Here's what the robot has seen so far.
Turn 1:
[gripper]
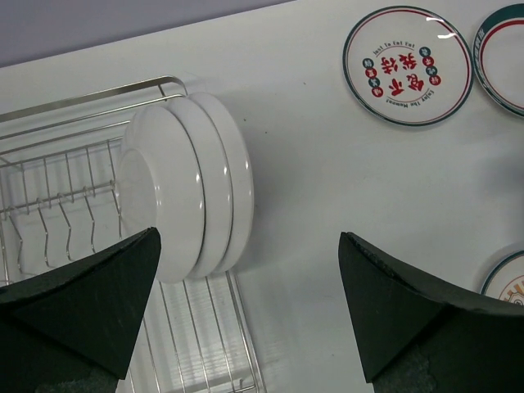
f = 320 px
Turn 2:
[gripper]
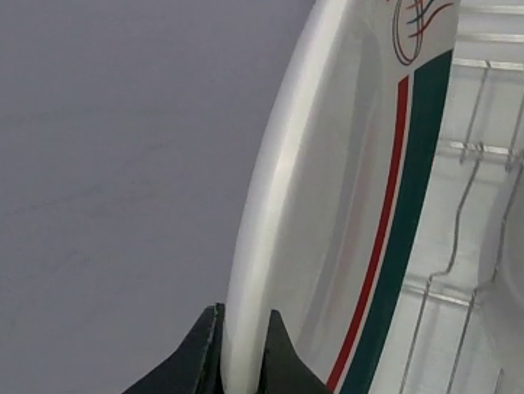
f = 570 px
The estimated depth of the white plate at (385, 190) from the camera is 20.0 centimetres.
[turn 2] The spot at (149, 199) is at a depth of 34.7 centimetres.
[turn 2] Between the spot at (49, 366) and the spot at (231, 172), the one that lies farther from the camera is the spot at (231, 172).
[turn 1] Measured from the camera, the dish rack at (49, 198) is 45.0 centimetres away.
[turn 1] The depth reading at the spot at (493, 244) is 45.0 centimetres.
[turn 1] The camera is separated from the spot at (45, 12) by 42.6 centimetres.
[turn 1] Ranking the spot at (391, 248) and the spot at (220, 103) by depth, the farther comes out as the spot at (391, 248).
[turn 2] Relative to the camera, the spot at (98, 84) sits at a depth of 30.4 centimetres.
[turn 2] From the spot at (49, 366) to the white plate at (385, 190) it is 21.4 centimetres.
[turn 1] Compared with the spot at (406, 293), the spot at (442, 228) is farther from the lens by 37.4 centimetres.
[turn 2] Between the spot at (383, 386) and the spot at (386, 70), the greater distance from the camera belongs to the spot at (383, 386).
